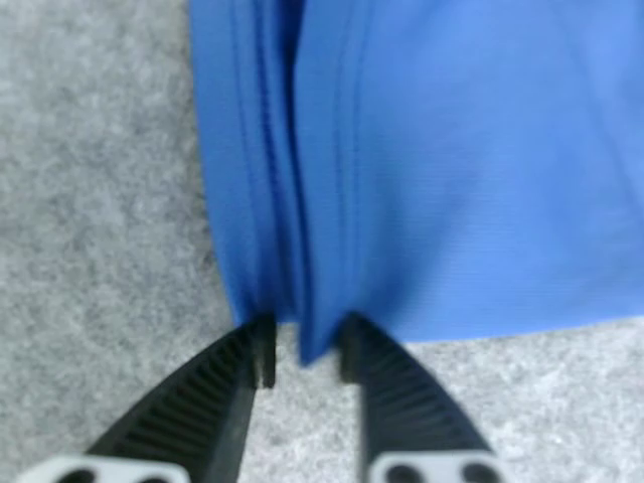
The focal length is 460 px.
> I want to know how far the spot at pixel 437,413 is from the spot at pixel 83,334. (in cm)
About 9.0 cm
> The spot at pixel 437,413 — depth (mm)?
About 90 mm
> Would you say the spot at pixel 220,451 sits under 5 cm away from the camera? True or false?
False
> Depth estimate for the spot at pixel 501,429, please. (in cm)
About 15.1 cm
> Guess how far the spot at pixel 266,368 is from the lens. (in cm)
About 11.7 cm
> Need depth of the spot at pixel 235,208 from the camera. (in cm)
About 11.5 cm
